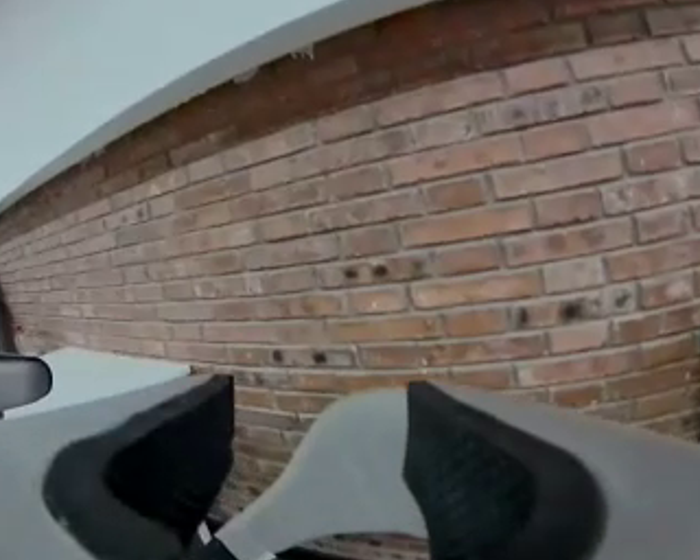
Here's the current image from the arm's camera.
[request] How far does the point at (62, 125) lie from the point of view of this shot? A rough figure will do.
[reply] 68 cm
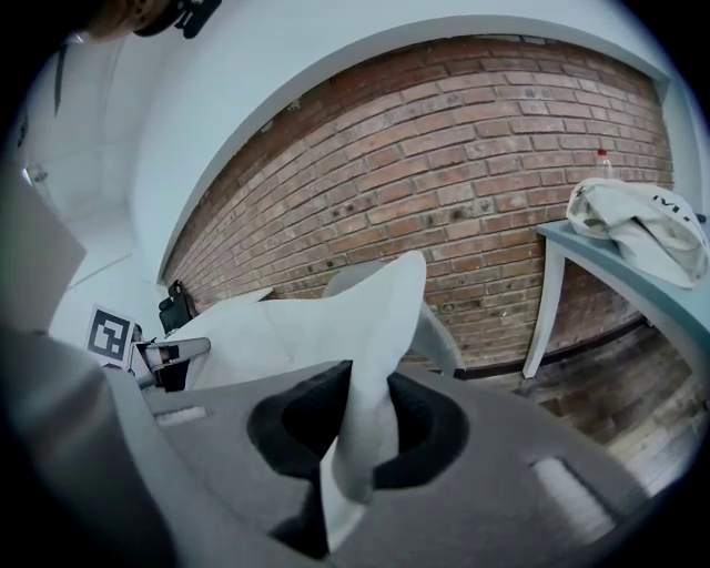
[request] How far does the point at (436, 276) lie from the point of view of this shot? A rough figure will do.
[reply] 58 cm
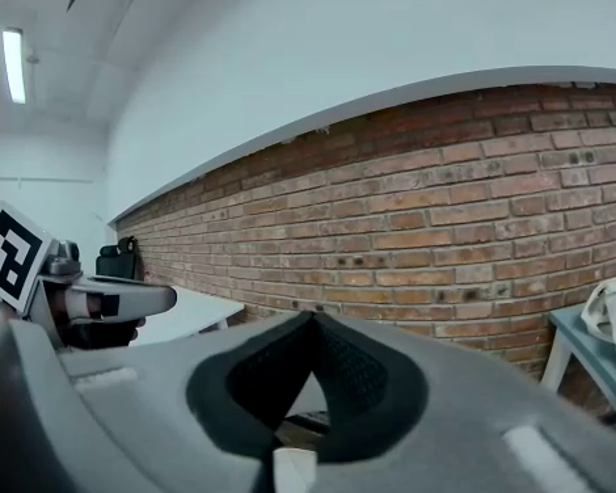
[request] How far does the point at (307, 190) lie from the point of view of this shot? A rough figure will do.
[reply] 70 cm
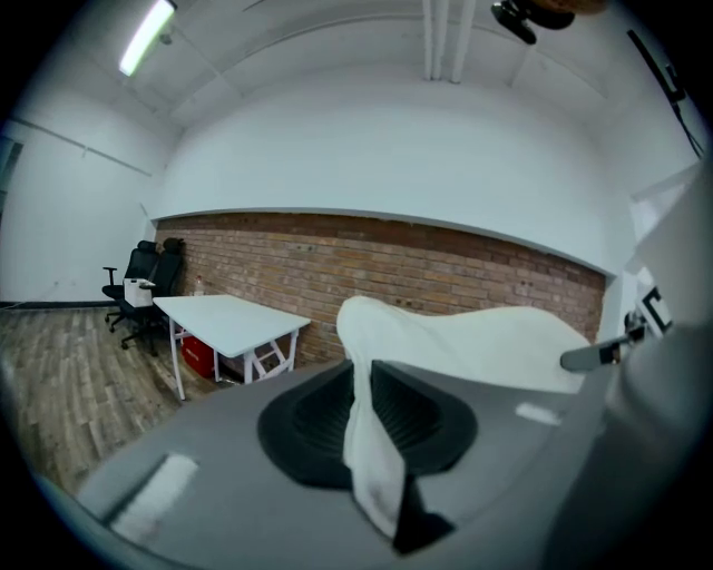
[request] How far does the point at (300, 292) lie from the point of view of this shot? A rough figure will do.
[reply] 106 cm
